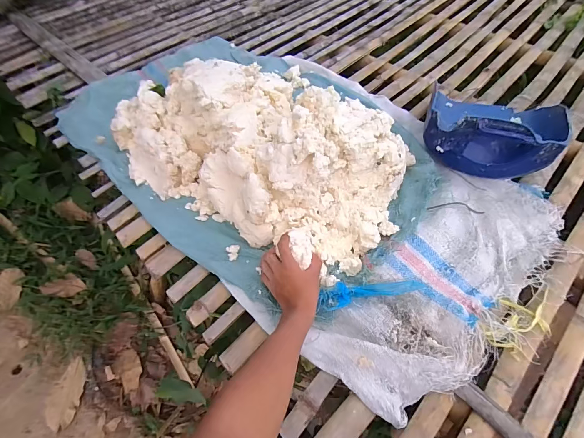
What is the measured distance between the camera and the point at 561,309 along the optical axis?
0.60 m

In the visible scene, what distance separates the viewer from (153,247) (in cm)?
71.6

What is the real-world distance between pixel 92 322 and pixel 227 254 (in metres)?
1.16

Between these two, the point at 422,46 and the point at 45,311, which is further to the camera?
the point at 45,311

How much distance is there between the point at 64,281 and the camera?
1577 millimetres

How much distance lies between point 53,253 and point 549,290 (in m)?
2.05

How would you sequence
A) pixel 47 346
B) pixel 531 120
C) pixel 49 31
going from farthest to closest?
pixel 47 346 > pixel 49 31 > pixel 531 120

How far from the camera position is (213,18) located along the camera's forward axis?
1.31 m

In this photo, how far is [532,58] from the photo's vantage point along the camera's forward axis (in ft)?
3.41

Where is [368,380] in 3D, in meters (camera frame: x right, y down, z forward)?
(0.127, 0.267, 0.520)

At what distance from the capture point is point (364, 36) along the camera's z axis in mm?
1180

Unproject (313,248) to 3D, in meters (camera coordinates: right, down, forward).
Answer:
(0.043, 0.060, 0.636)

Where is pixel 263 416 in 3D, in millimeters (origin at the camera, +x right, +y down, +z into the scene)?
(-32, 219, 349)

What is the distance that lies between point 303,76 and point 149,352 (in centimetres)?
129.1

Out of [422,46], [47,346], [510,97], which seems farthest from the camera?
[47,346]

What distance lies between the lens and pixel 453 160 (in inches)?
28.84

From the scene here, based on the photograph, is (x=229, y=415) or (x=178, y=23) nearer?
(x=229, y=415)

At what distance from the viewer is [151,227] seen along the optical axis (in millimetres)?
735

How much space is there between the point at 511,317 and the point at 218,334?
535mm

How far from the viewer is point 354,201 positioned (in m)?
0.65

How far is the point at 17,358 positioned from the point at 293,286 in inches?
61.41

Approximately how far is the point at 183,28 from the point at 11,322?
1554 millimetres

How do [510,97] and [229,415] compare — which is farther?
[510,97]
